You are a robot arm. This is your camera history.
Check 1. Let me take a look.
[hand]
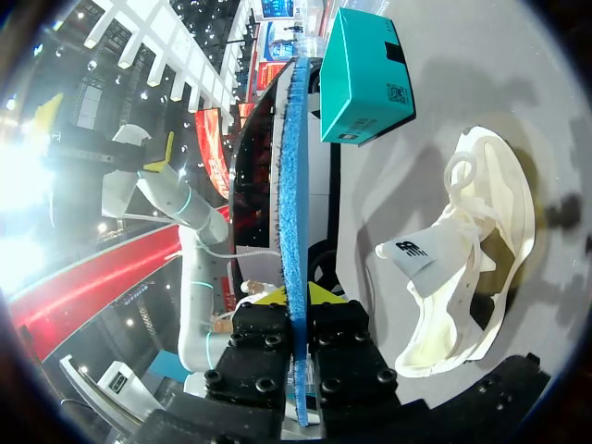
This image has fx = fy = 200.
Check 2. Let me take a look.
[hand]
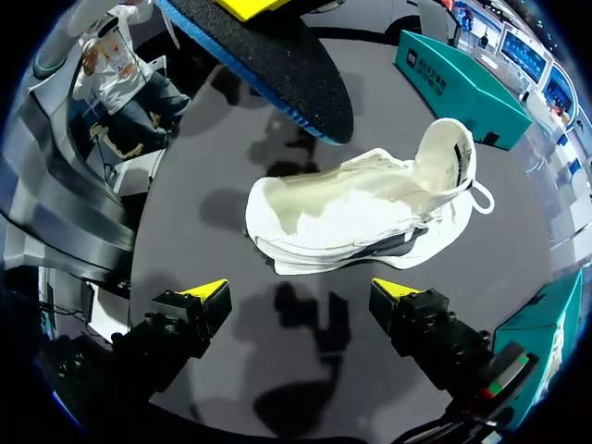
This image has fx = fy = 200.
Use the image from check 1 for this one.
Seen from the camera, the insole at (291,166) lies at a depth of 59 mm.
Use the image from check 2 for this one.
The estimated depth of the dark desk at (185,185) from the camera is 294 mm.
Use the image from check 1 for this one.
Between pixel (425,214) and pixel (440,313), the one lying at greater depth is pixel (425,214).
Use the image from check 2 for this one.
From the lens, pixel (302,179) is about 173 mm away.
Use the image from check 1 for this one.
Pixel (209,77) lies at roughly 4779 mm from the camera.
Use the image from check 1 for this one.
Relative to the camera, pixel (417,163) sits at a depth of 324 mm.
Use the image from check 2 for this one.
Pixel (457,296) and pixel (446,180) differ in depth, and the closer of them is pixel (446,180).
